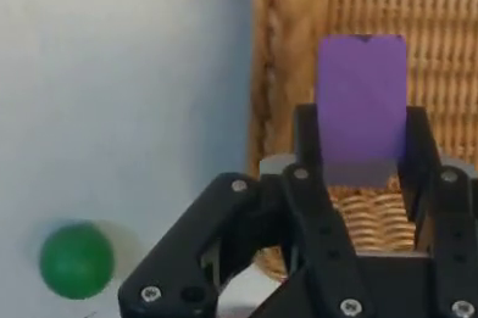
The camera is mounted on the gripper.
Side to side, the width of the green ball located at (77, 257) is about 1.6 inches.
